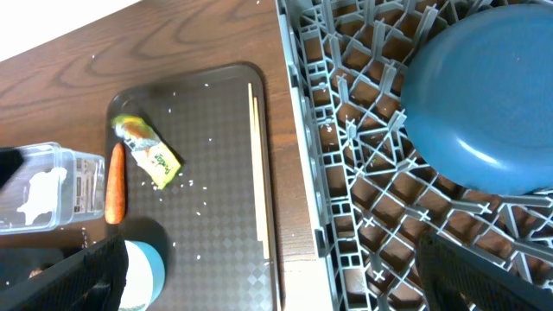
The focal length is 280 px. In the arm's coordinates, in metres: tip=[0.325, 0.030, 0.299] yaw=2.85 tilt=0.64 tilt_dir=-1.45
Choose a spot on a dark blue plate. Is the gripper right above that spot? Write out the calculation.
Dark blue plate: pixel (484, 111)
Going straight down, the gripper lands at: (337, 213)
Error right in the picture ≈ 0.144 m
Error up in the picture ≈ 0.101 m
Picture right, in the arm's axes = (cos(yaw), sin(yaw)) = (cos(2.85), sin(2.85)) = (-0.958, 0.287)
Picture up, in the arm's axes = (-sin(yaw), cos(yaw)) = (-0.287, -0.958)
Move = error right × picture right + error up × picture up = 0.144 × (-0.958, 0.287) + 0.101 × (-0.287, -0.958) = (-0.167, -0.055) m
Goal = tip + move = (0.325, 0.030) + (-0.167, -0.055) = (0.158, -0.025) m
Distance to move = √((-0.167)² + (-0.055)²) = 0.176 m
Lined up (within 0.02 m)? 0.176 ≥ 0.02, so no
